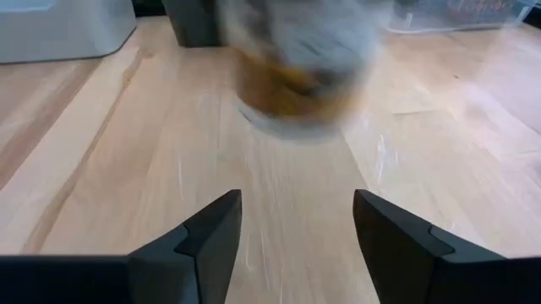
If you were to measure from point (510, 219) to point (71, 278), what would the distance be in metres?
0.195

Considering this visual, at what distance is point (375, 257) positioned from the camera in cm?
8.6

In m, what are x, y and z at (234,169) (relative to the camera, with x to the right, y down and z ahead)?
(-0.025, 0.011, 0.183)

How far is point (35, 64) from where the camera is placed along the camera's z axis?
0.315 metres

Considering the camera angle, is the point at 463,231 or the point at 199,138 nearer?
the point at 463,231

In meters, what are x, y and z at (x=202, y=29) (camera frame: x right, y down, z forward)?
(-0.081, -0.144, 0.316)

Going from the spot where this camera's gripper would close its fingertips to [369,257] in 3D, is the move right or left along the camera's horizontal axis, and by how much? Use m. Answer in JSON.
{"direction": "right", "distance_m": 0.022}

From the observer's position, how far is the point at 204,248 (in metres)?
0.063

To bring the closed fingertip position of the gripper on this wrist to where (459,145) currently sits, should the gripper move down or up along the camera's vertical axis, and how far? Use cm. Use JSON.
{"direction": "up", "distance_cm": 2.4}

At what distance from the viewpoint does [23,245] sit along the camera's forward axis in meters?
0.147

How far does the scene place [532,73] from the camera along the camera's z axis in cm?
26.4

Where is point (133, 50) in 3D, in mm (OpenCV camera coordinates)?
(-172, -129, 336)

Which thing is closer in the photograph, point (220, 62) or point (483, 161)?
point (483, 161)

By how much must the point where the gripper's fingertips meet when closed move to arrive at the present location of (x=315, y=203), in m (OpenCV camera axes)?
(0.015, 0.011, 0.051)

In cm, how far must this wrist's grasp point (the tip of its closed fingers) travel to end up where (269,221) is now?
5.0

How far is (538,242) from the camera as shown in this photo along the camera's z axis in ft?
0.455

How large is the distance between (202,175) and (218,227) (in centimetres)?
11.2

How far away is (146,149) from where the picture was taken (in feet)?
0.659

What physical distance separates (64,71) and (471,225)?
0.396m

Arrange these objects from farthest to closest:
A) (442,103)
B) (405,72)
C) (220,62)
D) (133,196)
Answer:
1. (220,62)
2. (405,72)
3. (442,103)
4. (133,196)

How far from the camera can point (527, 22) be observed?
35.6 cm

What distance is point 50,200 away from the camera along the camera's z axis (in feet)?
0.553

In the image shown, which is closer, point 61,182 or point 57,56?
point 61,182

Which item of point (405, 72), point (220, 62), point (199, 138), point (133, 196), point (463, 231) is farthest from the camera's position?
point (220, 62)

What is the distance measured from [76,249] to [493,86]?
1.133 ft

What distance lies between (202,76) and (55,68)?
17.6 cm

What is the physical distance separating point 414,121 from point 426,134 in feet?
0.056
